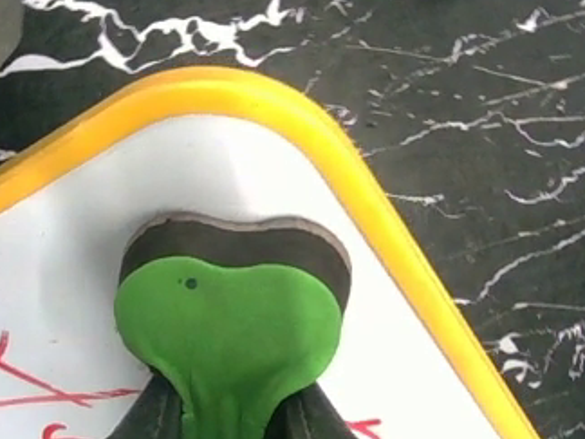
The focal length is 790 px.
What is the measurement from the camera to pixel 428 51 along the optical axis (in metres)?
0.357

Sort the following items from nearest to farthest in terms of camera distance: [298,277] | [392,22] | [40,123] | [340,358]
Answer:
1. [298,277]
2. [340,358]
3. [40,123]
4. [392,22]

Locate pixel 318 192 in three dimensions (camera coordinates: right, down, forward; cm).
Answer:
(0.4, -0.4, 12.7)

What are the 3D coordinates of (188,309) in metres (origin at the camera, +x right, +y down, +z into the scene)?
(-0.016, 0.014, 0.120)

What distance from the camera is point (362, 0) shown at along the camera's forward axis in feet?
1.151

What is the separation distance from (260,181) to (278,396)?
0.034m

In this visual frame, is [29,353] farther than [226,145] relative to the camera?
Yes

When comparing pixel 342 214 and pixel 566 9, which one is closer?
pixel 342 214

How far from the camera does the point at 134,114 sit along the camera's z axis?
120 mm

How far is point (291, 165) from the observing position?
0.125 metres

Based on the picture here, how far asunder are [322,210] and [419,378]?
43 mm

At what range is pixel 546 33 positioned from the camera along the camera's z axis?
36.6cm

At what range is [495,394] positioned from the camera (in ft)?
0.500

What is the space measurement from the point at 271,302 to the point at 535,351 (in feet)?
0.944

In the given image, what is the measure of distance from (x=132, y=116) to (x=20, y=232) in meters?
0.032

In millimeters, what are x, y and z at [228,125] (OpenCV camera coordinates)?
(-10, -14, 121)

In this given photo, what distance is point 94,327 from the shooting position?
146 millimetres

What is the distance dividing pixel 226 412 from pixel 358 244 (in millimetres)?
35

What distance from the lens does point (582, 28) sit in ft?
1.211

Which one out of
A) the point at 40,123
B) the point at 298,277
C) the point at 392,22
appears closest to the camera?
the point at 298,277

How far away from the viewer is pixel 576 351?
0.379 m

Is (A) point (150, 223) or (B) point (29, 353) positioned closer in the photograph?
(A) point (150, 223)

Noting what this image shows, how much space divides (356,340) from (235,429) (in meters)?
0.031
